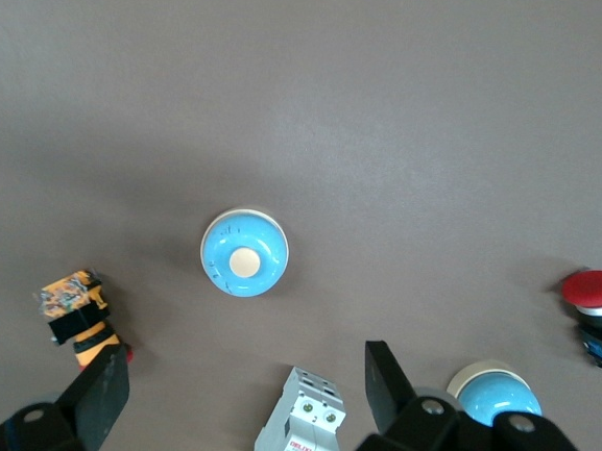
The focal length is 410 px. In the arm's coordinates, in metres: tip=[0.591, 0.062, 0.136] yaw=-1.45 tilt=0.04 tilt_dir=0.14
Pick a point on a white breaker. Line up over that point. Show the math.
White breaker: at (299, 424)
Going straight down, the gripper lands at: (254, 279)
Offset right in the picture: about 0.029 m
Offset up in the picture: about -0.096 m
Picture right, in the arm's axes = (cos(yaw), sin(yaw)) = (cos(-1.45), sin(-1.45)) = (0.121, -0.993)
Picture up, in the arm's axes = (-sin(yaw), cos(yaw)) = (0.993, 0.121)
Move = offset right * picture right + offset up * picture up = 0.029 * (0.121, -0.993) + (-0.096) * (0.993, 0.121) = (-0.092, -0.040) m
Goal = tip + move = (0.591, 0.062) + (-0.092, -0.040) = (0.499, 0.022) m
Distance to move = sqrt((-0.092)^2 + (-0.040)^2) = 0.100 m
Lined up to begin with (within 0.02 m)? 0.100 >= 0.02, so no
